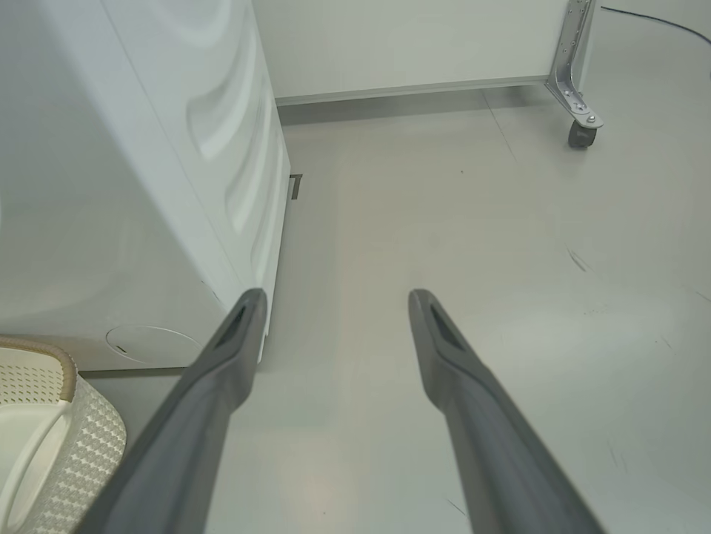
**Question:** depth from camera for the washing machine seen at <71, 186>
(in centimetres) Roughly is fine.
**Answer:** about 25 cm

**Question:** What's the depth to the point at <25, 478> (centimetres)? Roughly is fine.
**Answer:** about 27 cm

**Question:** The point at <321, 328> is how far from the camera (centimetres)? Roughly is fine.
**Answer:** about 54 cm

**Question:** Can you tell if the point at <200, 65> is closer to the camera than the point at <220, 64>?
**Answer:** yes

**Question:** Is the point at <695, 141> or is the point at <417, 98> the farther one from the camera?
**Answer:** the point at <417, 98>

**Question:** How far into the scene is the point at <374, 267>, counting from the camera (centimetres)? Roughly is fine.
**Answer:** about 62 cm

